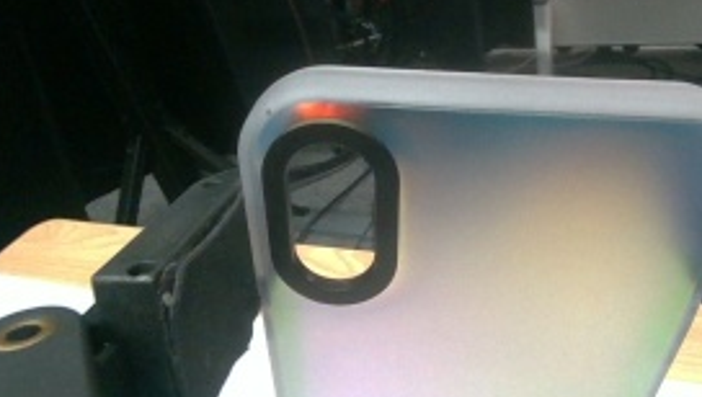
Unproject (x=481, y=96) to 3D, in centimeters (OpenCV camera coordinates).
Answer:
(1.6, -1.2, 6.6)

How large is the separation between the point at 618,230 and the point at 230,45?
1.49m

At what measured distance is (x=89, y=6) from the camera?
53.30 inches

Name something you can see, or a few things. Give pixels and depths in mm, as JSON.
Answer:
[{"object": "frosted phone case", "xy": [496, 287], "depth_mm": 80}]

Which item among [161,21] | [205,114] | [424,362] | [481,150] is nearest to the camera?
[481,150]

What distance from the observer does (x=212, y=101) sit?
1583 millimetres

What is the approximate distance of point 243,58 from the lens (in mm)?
1487

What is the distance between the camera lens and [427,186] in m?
0.07

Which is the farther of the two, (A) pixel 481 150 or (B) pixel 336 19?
(B) pixel 336 19

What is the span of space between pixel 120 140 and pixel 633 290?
167.5 centimetres

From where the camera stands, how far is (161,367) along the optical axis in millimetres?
73

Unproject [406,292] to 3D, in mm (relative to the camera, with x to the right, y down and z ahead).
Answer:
(8, 14, 82)

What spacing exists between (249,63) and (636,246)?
1499 mm

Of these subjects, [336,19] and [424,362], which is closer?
[424,362]

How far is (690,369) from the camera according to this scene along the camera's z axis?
1.026 ft

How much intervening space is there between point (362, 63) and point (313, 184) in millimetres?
422

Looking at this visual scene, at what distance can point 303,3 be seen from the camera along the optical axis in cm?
139.9

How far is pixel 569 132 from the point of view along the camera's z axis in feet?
0.22
